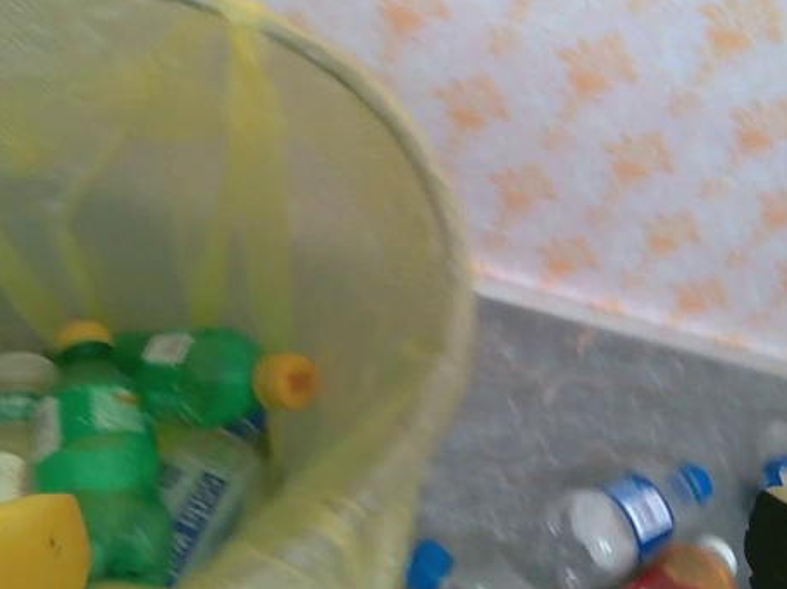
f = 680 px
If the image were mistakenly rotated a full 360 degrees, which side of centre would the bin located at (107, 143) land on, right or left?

left

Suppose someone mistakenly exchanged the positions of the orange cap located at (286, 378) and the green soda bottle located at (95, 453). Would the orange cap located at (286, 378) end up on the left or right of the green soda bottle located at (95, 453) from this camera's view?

left

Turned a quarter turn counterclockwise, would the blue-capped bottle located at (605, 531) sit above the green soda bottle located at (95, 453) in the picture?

yes

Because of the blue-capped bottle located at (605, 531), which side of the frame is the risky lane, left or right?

right

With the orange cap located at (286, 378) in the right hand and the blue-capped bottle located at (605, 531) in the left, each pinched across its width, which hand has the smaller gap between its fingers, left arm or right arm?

right arm

